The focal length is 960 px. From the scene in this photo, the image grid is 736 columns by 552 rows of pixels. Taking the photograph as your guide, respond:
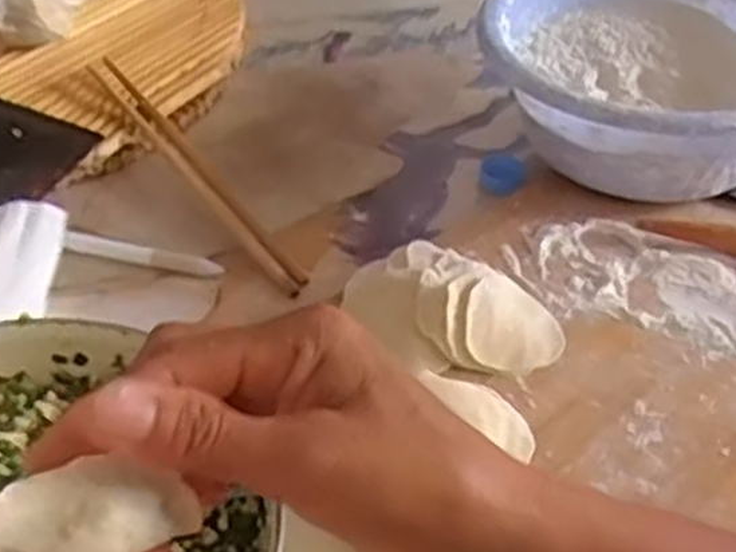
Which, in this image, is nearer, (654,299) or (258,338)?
(258,338)

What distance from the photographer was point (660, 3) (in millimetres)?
658

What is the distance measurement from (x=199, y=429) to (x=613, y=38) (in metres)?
0.501

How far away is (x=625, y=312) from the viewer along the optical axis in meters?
0.542

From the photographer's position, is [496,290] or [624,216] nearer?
[496,290]

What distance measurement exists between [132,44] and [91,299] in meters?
0.239

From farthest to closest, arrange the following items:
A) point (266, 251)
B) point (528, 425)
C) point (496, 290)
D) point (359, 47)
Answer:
1. point (359, 47)
2. point (266, 251)
3. point (496, 290)
4. point (528, 425)

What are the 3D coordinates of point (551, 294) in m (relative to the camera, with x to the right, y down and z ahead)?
(0.108, 0.010, 0.556)

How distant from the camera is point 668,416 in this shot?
48.2 cm

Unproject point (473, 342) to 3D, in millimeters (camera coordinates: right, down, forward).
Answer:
(56, 35, 507)

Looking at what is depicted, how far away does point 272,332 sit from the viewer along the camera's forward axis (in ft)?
0.897

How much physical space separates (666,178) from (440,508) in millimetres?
385

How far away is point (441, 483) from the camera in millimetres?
262

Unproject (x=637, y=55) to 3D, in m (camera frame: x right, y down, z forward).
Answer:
(0.188, -0.155, 0.655)

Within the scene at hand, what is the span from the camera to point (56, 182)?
0.635 metres

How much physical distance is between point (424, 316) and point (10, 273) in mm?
212

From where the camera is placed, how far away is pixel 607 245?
585 millimetres

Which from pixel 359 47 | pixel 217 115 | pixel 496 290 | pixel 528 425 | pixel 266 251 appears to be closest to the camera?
pixel 528 425

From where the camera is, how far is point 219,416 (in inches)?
10.13

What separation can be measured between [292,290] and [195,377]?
30.8cm

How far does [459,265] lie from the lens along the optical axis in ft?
1.744

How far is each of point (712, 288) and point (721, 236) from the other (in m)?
0.046
